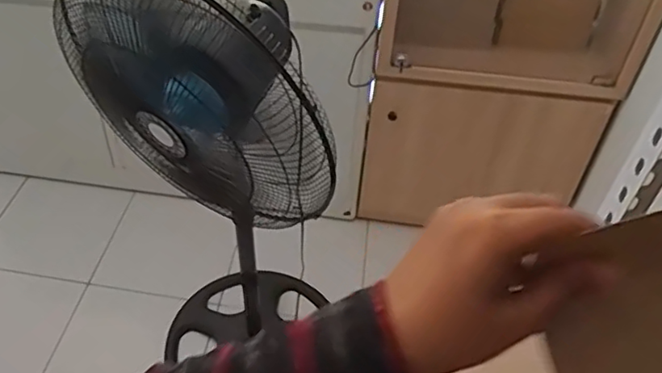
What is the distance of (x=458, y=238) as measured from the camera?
28.2cm

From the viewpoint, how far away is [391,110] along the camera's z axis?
158.7cm

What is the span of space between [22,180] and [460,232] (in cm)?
201.0

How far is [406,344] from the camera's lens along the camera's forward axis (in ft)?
0.932

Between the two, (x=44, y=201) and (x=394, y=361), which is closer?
(x=394, y=361)

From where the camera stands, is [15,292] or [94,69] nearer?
[94,69]

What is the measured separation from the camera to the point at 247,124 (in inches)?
34.68

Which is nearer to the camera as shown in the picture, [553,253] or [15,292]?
[553,253]

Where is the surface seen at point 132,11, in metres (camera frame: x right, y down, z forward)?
(-0.303, -0.267, 0.864)

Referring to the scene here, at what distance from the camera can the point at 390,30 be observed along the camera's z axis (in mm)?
1456

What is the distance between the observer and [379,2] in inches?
55.68

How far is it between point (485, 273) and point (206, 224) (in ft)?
5.938

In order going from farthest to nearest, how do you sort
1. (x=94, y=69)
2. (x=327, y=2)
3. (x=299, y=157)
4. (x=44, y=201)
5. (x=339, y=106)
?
(x=44, y=201)
(x=339, y=106)
(x=327, y=2)
(x=299, y=157)
(x=94, y=69)

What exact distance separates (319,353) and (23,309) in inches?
63.34

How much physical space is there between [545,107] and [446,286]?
1409 mm

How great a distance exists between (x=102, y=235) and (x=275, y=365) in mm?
1711

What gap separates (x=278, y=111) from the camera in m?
0.864

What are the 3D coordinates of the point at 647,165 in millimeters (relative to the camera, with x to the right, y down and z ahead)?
(199, -14, 397)

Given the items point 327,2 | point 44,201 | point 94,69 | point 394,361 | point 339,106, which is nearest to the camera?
point 394,361

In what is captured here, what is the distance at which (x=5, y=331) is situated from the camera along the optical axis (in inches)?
62.97

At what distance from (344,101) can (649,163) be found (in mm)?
1195

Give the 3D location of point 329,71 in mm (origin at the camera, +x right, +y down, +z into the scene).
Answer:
(-5, -293, 1497)

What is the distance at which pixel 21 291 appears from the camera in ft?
5.421
